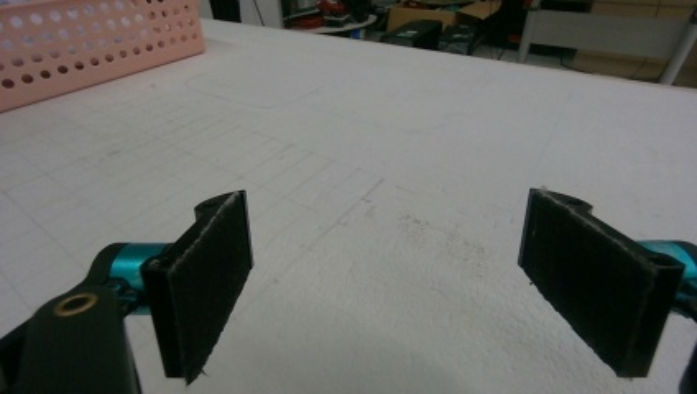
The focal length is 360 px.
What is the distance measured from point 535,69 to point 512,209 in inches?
9.77

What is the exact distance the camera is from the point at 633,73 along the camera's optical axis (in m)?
1.92

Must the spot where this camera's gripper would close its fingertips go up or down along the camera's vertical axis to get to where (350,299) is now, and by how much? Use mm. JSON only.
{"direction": "down", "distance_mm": 37}

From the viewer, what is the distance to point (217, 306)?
77mm

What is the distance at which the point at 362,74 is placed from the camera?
0.38m

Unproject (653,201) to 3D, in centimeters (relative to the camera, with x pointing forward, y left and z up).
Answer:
(19.7, -17.0, -0.3)

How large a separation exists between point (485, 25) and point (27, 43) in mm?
2533

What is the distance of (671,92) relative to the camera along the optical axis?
312 mm

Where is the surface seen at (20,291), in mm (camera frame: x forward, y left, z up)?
(162, 149, -43)

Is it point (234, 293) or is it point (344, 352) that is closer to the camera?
point (234, 293)

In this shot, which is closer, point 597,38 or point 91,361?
point 91,361

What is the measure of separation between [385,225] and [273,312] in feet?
0.24

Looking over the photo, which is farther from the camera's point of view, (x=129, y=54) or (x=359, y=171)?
(x=129, y=54)

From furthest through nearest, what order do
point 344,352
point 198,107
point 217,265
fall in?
1. point 198,107
2. point 344,352
3. point 217,265

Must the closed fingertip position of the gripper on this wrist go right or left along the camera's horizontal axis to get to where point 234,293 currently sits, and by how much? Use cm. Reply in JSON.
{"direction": "left", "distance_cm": 3.6}

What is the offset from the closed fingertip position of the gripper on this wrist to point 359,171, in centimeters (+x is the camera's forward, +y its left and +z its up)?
(11.7, 0.2, 2.3)

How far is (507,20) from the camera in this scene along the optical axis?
2.52m

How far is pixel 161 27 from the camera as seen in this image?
41.3cm

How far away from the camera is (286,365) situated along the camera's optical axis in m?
0.13

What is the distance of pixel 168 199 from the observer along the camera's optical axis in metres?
0.21

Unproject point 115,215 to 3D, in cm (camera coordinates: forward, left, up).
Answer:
(20.3, 13.3, -1.1)

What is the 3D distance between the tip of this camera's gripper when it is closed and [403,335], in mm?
56

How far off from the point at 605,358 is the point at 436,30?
188.6cm

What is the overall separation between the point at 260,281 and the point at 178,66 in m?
0.36

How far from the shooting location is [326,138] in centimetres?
26.7

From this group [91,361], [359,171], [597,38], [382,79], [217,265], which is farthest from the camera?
[597,38]

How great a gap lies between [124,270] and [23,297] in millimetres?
139
